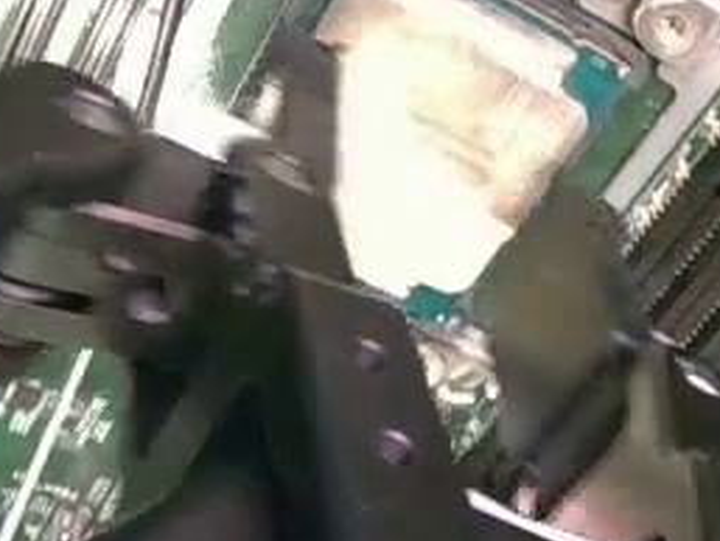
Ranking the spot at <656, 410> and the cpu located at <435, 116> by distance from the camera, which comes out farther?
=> The cpu located at <435, 116> is the farther one.
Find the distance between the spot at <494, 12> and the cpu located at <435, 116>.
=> About 1.7 cm apart.
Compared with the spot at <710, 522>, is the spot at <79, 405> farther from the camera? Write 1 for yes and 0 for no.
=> 1
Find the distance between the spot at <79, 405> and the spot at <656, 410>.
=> Straight line: 11.9 cm.
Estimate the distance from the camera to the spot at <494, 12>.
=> I'd estimate 15.8 cm.
